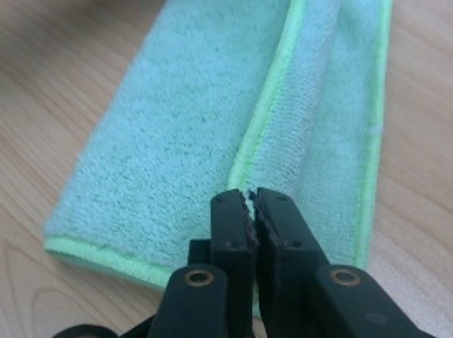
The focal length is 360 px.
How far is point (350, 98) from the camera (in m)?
0.169
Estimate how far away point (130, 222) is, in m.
0.147
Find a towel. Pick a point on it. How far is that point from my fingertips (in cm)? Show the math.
Where the fingertips would meet: at (245, 226), depth ≈ 11.2 cm
Towel: at (223, 98), depth ≈ 17.9 cm
Forward = object depth − fingertip depth = 17.9 − 11.2 = 6.7 cm
Right of the fingertips ≈ -0.5 cm
Down from the fingertips ≈ -5.8 cm
Straight-line distance = √(forward² + right² + down²) = √(6.7² + (-0.5)² + (-5.8)²) = 8.9 cm
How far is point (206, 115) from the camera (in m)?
0.175
